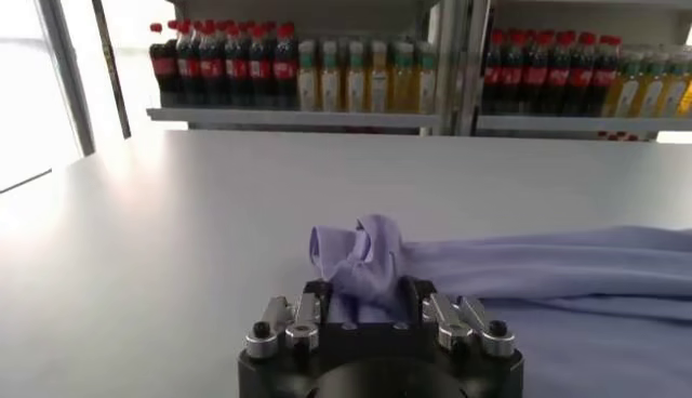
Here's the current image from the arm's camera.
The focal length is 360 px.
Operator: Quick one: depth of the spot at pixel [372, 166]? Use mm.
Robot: 456 millimetres
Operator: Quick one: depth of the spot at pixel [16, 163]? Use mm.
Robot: 1895 millimetres
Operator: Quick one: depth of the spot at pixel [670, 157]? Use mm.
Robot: 526 millimetres
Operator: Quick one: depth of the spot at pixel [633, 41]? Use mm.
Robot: 1357 millimetres
